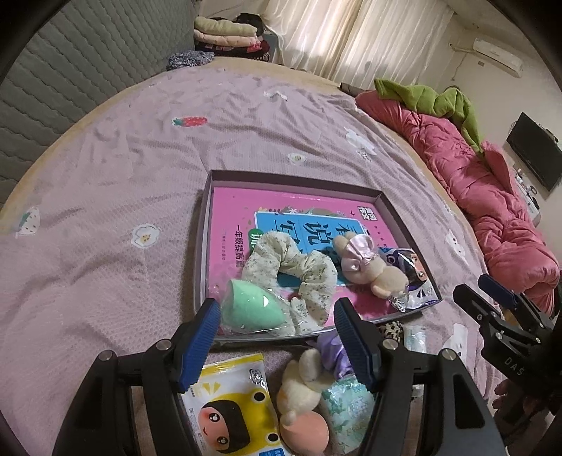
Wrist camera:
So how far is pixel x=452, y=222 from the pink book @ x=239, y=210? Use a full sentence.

The segment joining pixel x=452, y=222 and the pink book @ x=239, y=210 has a length of 56.3 centimetres.

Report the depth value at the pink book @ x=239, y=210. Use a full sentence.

The distance between the camera and the pink book @ x=239, y=210 comes out to 28.2 centimetres.

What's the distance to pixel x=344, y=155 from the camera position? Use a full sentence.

The camera sees pixel x=344, y=155 at a depth of 44.3 centimetres.

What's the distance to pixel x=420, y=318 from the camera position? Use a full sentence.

The z-distance from the camera to pixel x=420, y=318 is 24.3 centimetres.

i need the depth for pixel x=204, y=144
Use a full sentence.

The camera depth at pixel x=204, y=144 is 34.4 centimetres.

